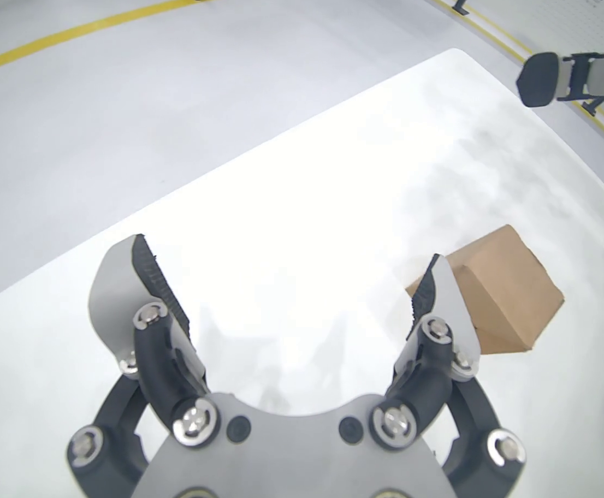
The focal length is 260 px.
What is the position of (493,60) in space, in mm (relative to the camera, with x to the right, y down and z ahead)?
(1523, -1488, 1947)

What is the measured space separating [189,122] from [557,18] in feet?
9.453

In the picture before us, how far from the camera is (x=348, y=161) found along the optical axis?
327 millimetres

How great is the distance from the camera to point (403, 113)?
1.292 ft

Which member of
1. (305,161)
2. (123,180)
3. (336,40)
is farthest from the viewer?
(336,40)

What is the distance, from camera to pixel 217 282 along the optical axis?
22.8 cm

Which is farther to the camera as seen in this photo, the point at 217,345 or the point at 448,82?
the point at 448,82

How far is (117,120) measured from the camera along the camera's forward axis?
99.9cm

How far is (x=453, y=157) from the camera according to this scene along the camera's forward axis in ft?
1.261

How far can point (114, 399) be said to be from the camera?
0.076 meters

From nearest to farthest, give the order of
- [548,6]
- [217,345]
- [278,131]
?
1. [217,345]
2. [278,131]
3. [548,6]

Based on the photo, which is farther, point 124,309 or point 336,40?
point 336,40

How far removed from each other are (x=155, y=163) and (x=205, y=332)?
0.967m

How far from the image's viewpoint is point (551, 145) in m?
0.474

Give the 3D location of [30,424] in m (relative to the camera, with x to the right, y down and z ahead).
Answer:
(-0.182, 0.118, 0.156)

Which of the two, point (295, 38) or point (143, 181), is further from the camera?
point (295, 38)

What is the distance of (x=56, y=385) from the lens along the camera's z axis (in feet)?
0.555

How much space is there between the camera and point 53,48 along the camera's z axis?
3.575 feet

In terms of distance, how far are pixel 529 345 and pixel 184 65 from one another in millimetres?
1567

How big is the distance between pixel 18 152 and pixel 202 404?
1352 millimetres

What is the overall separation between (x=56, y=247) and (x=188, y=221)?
2.787ft

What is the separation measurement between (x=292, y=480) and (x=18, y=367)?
0.231 meters

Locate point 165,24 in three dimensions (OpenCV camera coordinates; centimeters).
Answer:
(-72.8, -119.4, 129.2)
